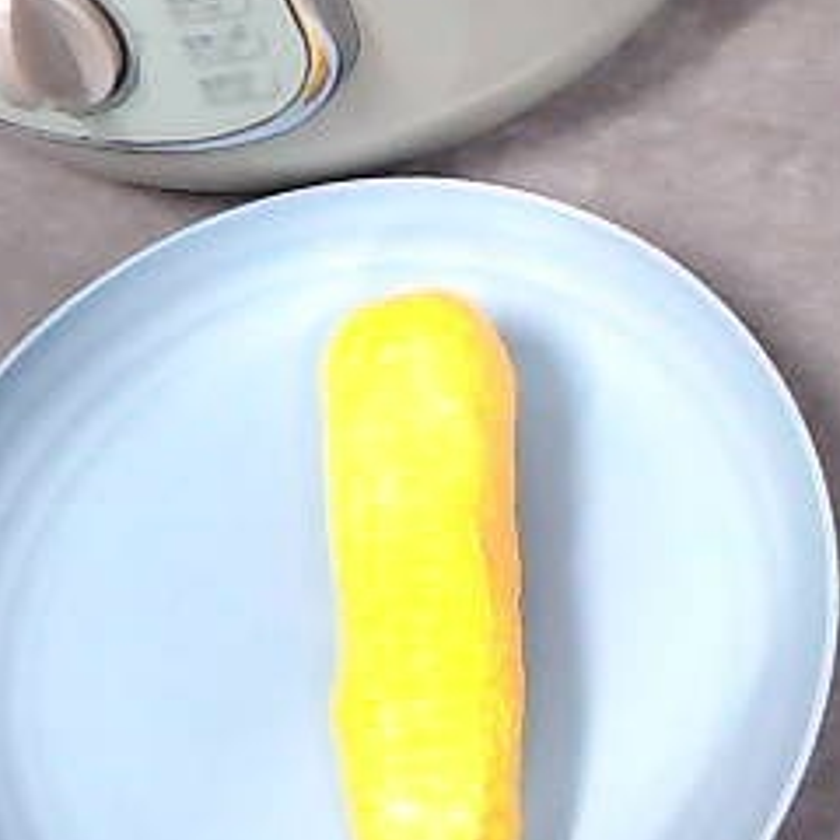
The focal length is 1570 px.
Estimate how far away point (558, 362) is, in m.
0.354
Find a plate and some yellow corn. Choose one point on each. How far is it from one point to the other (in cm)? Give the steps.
Plate: at (99, 617), depth ≈ 34.7 cm
Yellow corn: at (421, 383), depth ≈ 31.9 cm
Difference across the image ≈ 8.8 cm
Depth difference = 34.7 - 31.9 = 2.8 cm
Distance = √(difference across the image² + depth difference²) = √(8.8² + 2.8²) = 9.2 cm
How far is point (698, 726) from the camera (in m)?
0.305
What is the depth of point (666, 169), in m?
0.385
